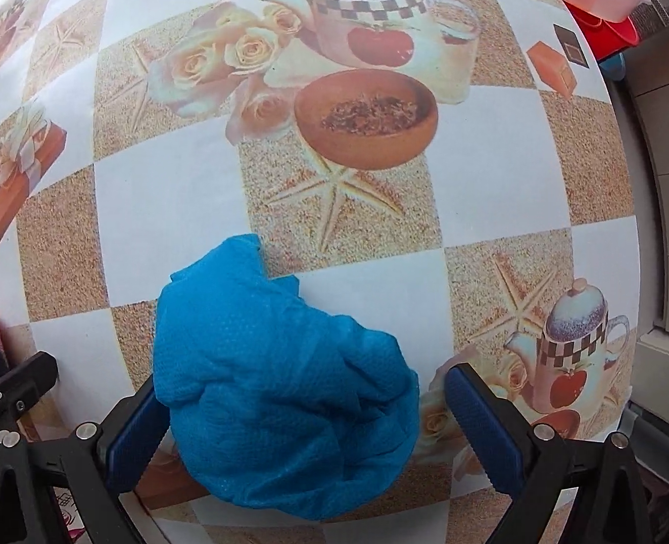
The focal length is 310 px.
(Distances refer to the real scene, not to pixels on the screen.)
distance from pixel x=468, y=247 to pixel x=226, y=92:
4.2 in
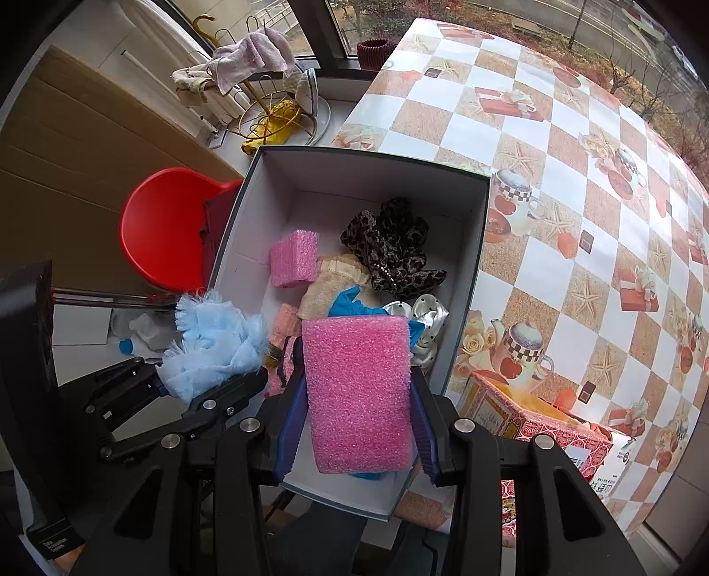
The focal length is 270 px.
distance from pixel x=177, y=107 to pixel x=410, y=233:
48.5 in
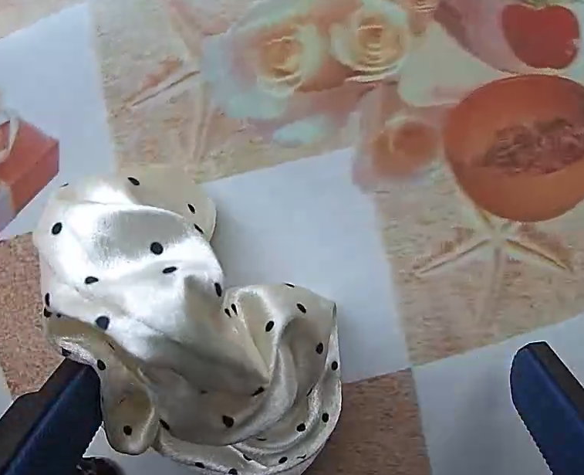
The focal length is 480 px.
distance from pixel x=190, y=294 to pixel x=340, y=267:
1.8 in
